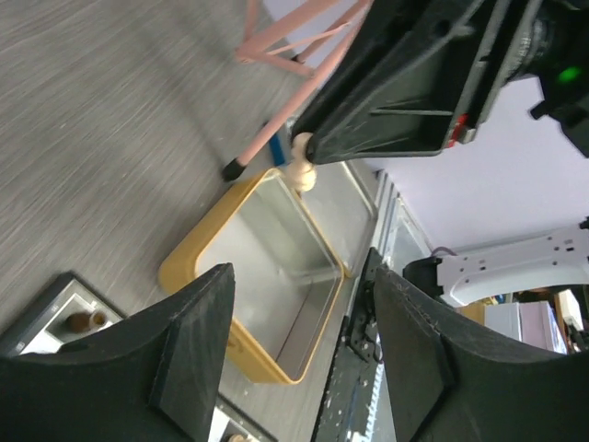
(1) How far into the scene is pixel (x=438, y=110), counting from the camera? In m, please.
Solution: About 0.203 m.
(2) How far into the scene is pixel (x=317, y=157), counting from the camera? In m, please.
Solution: About 0.187 m.
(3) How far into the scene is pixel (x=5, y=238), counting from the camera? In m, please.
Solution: About 0.298 m.
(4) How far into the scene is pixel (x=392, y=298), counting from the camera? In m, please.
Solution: About 0.107 m.
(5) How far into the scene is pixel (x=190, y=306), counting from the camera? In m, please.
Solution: About 0.100 m.
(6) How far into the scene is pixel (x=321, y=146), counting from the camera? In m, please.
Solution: About 0.183 m.
